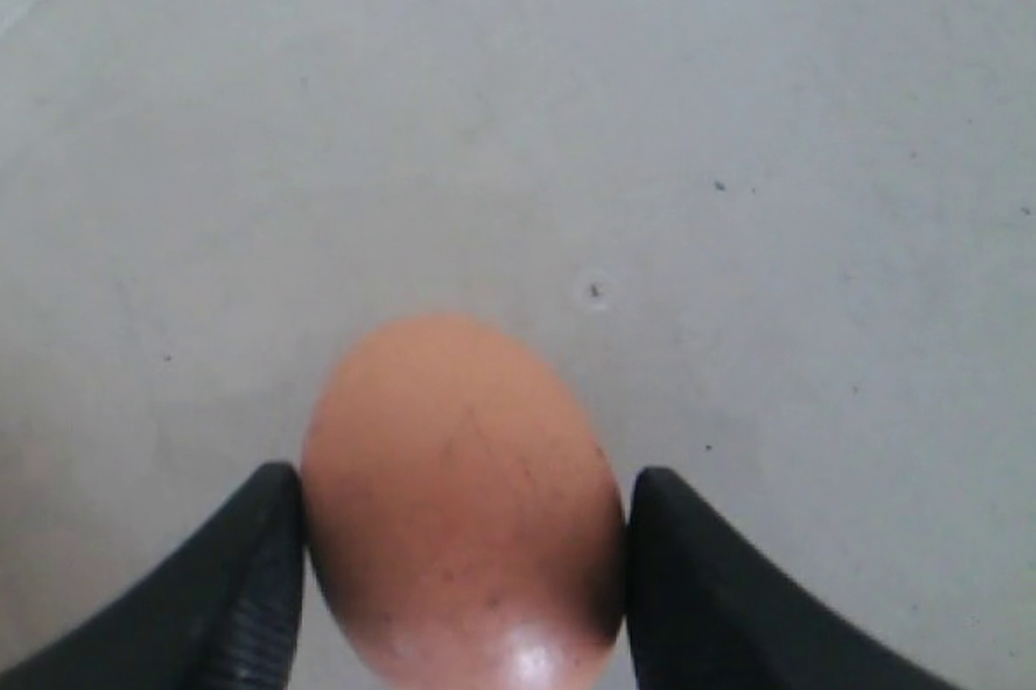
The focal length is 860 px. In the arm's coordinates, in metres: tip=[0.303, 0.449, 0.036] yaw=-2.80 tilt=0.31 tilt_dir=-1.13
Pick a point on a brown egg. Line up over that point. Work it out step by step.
Brown egg: pixel (460, 527)
Where the gripper would land: (467, 527)
Gap right in the image ≈ -0.001 m
Gap up in the image ≈ 0.006 m
Image right, in the arm's axes = (cos(yaw), sin(yaw)) = (cos(-2.80), sin(-2.80)) = (-0.942, -0.335)
Image up, in the arm's axes = (-sin(yaw), cos(yaw)) = (0.335, -0.942)
Move = gap right · image right + gap up · image up = -0.001 · (-0.942, -0.335) + 0.006 · (0.335, -0.942) = (0.003, -0.005) m
New position = tip + move = (0.303, 0.449) + (0.003, -0.005) = (0.306, 0.444) m
Distance to move = √(0.003² + (-0.005)²) = 0.006 m
Already lined up (within 0.02 m)? 0.006 < 0.02, so yes
